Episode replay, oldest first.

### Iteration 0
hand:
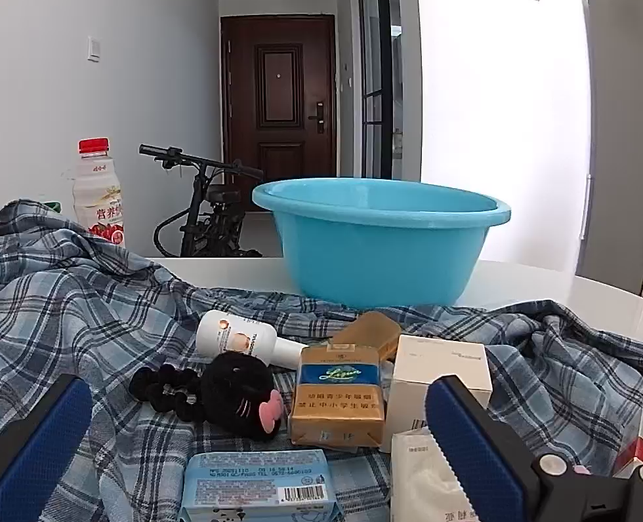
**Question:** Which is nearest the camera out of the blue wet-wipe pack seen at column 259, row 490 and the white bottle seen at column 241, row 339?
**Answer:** The blue wet-wipe pack.

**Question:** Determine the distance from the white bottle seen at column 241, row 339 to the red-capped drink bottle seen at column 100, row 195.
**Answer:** About 29.1cm.

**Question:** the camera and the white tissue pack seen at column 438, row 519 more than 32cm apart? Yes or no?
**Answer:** No.

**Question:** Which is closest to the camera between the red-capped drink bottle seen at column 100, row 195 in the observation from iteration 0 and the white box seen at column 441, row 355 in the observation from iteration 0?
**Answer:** The white box.

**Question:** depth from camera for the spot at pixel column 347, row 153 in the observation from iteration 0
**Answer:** About 372.2cm.


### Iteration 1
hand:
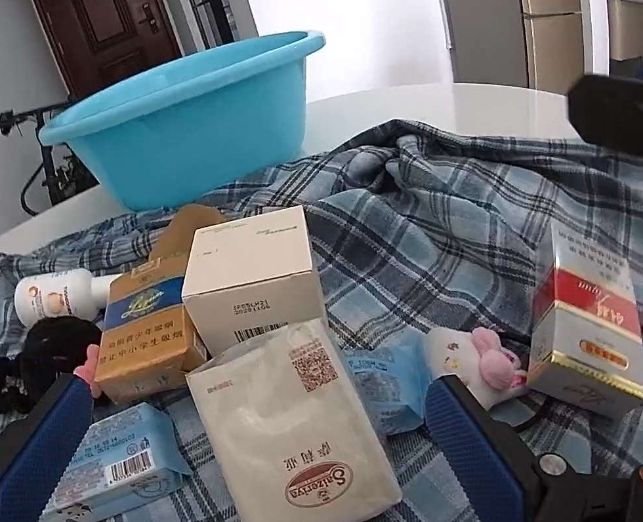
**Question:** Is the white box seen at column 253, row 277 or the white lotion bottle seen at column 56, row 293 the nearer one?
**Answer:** The white box.

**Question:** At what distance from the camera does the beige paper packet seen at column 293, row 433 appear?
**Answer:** About 12.7cm.


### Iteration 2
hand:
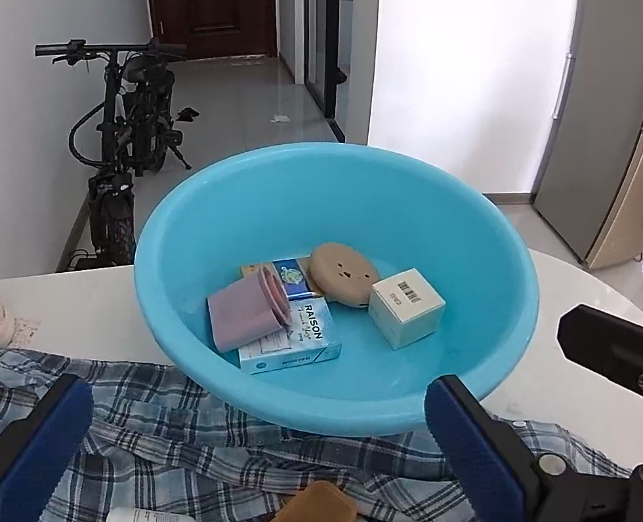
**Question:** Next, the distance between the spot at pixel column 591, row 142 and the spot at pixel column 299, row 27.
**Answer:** About 232.3cm.

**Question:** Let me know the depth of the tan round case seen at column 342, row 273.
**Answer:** About 39.1cm.


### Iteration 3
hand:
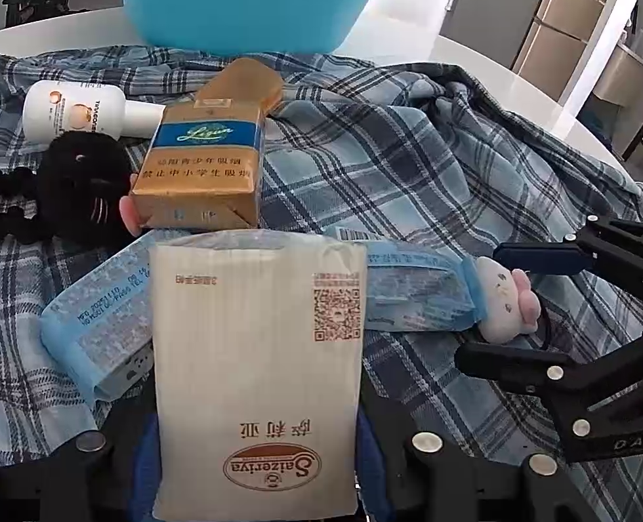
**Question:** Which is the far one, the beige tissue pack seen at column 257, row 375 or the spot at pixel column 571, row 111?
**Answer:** The spot at pixel column 571, row 111.

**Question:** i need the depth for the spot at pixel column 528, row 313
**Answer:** About 18.5cm.

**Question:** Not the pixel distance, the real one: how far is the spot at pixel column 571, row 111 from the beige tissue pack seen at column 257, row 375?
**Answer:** About 261.9cm.


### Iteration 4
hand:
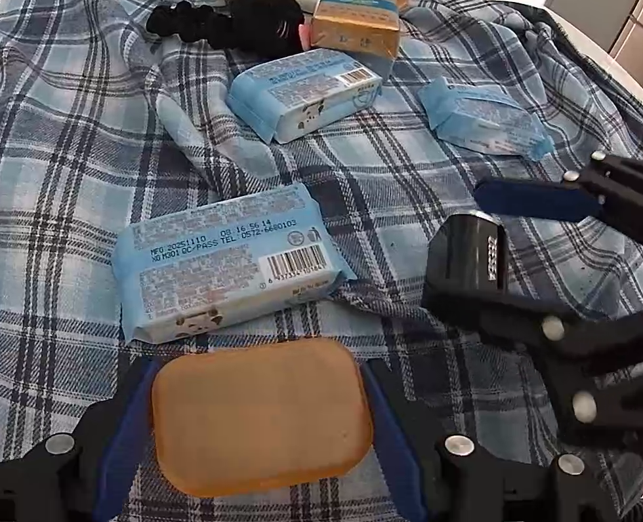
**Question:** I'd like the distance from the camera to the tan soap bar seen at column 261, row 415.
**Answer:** About 9.8cm.

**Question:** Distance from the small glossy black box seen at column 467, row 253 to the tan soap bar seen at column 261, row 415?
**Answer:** About 9.8cm.

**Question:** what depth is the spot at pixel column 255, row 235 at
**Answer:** About 13.9cm.

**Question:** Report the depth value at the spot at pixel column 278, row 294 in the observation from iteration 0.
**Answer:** About 46.4cm.

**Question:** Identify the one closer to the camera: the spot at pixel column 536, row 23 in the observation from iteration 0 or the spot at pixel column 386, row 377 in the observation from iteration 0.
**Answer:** The spot at pixel column 386, row 377 in the observation from iteration 0.

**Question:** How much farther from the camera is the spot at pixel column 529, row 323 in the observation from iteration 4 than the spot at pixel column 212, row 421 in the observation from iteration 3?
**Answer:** 3.3cm.

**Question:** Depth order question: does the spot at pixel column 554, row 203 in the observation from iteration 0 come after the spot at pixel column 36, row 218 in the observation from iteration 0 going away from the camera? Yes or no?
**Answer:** Yes.

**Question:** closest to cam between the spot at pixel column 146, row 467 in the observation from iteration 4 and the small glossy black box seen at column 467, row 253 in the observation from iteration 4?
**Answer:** The spot at pixel column 146, row 467 in the observation from iteration 4.

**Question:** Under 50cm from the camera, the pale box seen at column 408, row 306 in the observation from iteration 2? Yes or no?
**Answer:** Yes.

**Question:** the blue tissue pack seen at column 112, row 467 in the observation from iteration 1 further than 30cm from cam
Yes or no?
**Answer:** No.

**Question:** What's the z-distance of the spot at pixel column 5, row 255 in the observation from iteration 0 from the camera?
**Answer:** About 29.0cm.

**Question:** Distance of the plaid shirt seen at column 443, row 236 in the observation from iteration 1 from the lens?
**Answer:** About 24.0cm.

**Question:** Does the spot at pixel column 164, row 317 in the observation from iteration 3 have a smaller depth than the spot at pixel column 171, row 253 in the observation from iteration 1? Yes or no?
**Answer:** Yes.

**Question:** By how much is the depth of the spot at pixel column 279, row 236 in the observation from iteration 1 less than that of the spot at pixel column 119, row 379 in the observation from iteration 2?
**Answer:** 11.7cm.

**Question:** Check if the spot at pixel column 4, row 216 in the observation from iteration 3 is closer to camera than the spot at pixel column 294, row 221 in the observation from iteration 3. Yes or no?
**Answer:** Yes.

